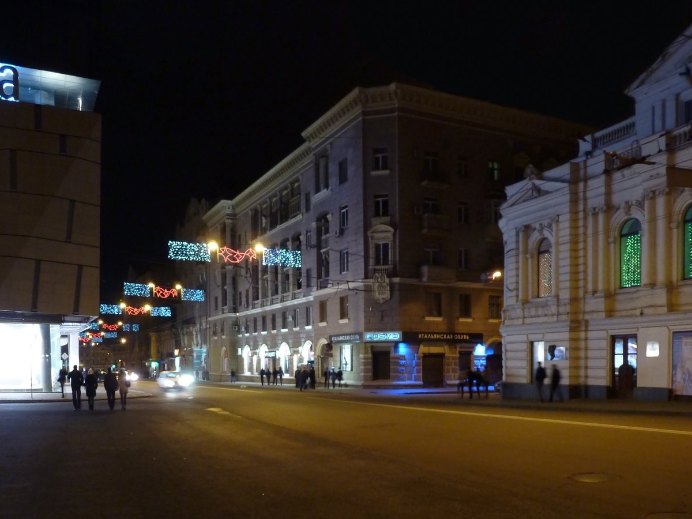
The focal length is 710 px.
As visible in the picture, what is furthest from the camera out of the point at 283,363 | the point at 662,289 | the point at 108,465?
the point at 283,363

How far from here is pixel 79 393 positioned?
27.8m

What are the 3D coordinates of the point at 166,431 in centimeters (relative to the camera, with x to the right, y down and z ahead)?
(-456, 437, 1786)

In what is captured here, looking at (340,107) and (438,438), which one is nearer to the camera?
(438,438)

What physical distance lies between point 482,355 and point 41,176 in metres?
30.2

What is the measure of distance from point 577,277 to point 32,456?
2334 centimetres

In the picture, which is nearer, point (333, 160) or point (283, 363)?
point (333, 160)

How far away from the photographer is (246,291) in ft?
225

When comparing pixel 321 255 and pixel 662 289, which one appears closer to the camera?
pixel 662 289

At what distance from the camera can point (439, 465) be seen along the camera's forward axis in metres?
11.7

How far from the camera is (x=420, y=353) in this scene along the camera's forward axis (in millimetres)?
45891

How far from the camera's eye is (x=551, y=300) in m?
31.3

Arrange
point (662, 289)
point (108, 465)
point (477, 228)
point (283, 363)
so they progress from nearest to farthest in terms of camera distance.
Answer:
1. point (108, 465)
2. point (662, 289)
3. point (477, 228)
4. point (283, 363)

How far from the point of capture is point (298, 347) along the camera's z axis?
56.0 metres

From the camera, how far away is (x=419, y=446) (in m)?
14.3

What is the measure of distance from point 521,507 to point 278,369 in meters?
47.5

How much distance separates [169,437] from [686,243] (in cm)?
1969

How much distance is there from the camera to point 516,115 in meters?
49.1

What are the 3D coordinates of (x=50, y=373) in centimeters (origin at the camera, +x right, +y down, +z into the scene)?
(-1680, 647, 3961)

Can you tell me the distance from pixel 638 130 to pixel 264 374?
35782 millimetres

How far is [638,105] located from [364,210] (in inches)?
761

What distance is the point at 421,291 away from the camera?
1803 inches

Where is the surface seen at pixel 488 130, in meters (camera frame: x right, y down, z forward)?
(9.76, -8.86, 49.01)
